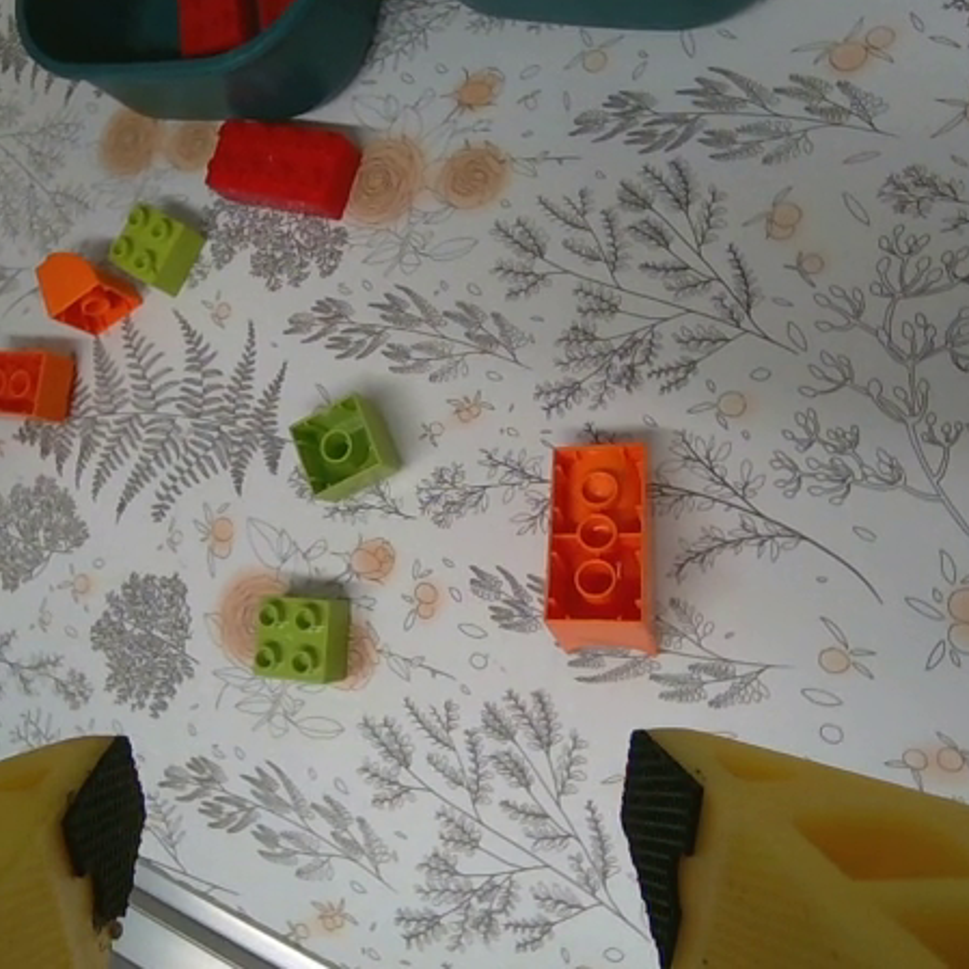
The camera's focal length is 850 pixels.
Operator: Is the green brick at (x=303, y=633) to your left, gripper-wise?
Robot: yes
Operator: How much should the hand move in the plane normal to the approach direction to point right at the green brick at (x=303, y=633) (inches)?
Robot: left by 1.0 inches; down by 5.0 inches
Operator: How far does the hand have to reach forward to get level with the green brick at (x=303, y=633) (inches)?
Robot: 7.6 inches
